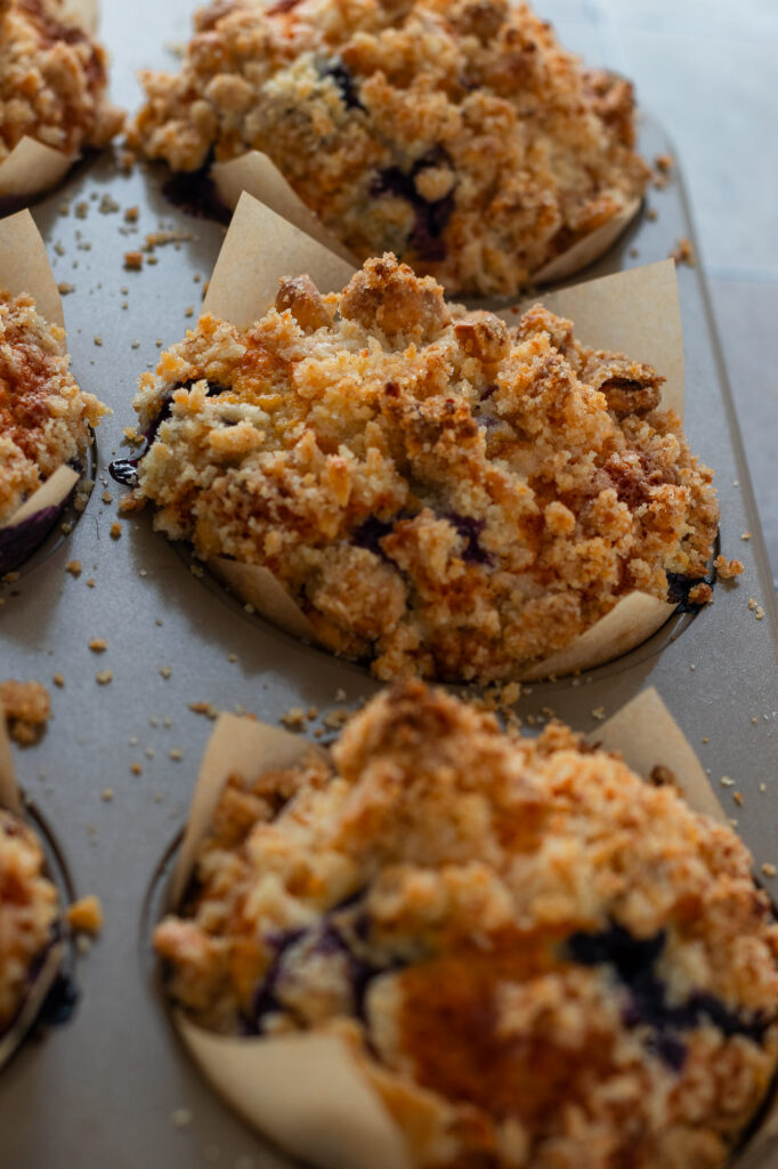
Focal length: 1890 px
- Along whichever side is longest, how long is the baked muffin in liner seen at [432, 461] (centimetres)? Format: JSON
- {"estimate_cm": 8.2}
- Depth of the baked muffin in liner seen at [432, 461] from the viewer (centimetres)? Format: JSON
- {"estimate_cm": 25.9}
